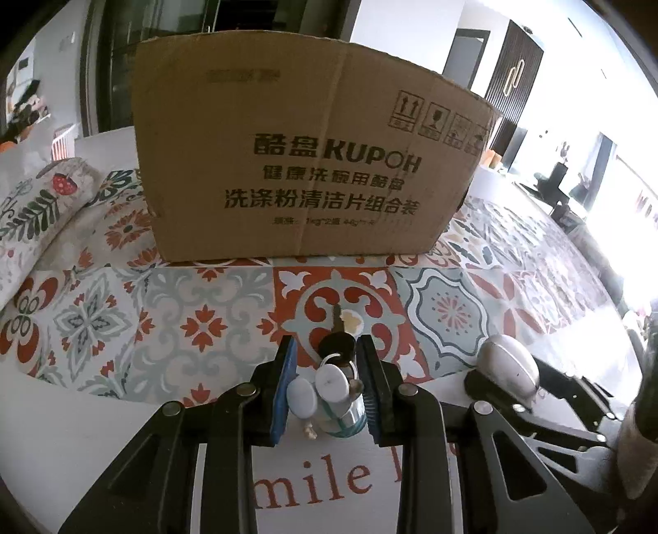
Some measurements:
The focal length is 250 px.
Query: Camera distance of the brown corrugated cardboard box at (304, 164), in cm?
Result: 13.0 cm
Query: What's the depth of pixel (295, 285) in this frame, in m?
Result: 0.175 m
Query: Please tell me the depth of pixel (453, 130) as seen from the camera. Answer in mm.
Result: 126 mm
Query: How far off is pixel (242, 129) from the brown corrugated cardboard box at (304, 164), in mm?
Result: 41 mm
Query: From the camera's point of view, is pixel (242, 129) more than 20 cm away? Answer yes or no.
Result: no
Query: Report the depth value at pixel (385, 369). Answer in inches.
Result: 3.5 in
